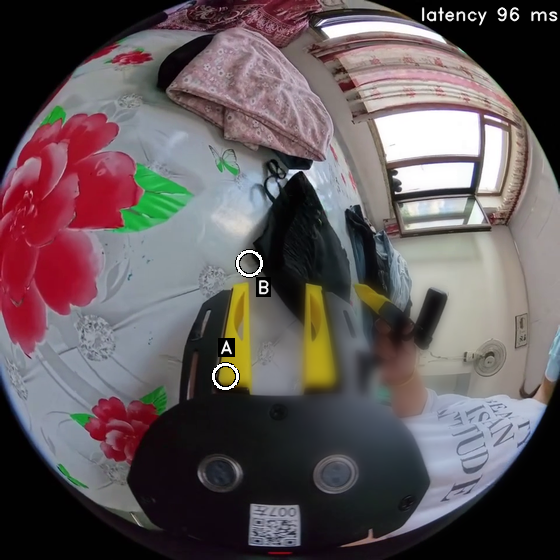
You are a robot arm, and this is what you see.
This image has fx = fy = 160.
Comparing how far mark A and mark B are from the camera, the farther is mark B.
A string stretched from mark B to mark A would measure 15.8 centimetres.
